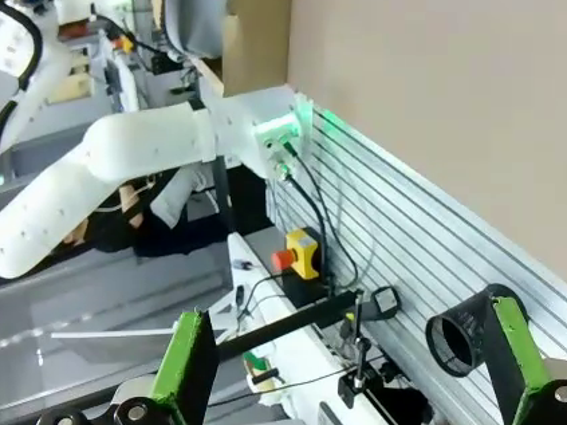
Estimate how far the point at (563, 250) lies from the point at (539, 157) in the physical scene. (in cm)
About 6.7 cm.
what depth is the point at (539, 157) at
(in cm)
About 29.5 cm.
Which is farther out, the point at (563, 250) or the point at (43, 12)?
The point at (43, 12).
